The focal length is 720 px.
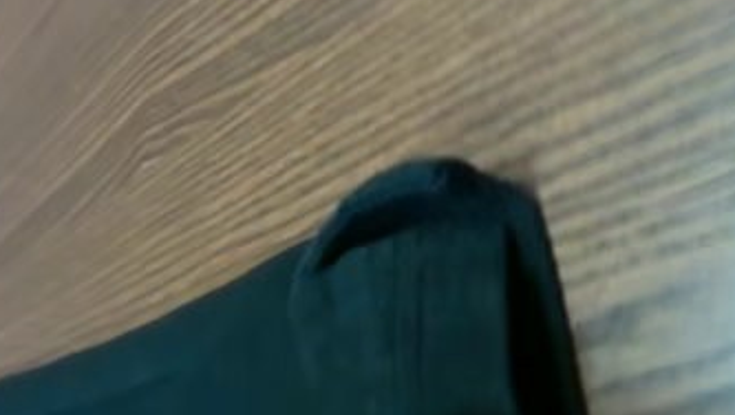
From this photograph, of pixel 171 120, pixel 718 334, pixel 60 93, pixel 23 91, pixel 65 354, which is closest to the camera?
pixel 718 334

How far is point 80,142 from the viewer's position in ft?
0.91

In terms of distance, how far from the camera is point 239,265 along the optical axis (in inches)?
7.49

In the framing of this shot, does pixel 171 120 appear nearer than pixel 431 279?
No

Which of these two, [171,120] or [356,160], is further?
[171,120]

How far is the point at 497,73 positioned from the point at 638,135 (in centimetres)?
3.4

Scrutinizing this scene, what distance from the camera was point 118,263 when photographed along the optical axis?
24.1cm

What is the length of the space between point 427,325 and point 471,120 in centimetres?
4.0

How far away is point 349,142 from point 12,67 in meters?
0.24

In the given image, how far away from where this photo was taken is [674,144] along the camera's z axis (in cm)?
10.5

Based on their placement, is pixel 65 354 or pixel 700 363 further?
pixel 65 354

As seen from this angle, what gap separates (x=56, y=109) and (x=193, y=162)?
0.11 meters

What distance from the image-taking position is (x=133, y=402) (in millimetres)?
213

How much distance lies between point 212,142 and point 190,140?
0.01m

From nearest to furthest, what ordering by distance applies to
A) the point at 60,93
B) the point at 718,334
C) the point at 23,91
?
1. the point at 718,334
2. the point at 60,93
3. the point at 23,91

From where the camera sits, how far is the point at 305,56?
181 millimetres

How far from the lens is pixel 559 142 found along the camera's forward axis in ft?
0.40

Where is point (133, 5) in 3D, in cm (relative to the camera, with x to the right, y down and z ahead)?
(-7.7, -6.8, 26.0)

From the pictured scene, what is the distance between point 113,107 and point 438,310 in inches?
6.77

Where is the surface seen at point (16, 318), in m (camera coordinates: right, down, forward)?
(-0.132, 0.043, 0.299)

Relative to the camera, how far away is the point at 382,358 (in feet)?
0.44

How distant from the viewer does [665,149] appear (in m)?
0.11

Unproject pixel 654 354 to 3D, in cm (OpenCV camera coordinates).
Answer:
(4.4, 2.2, 10.3)
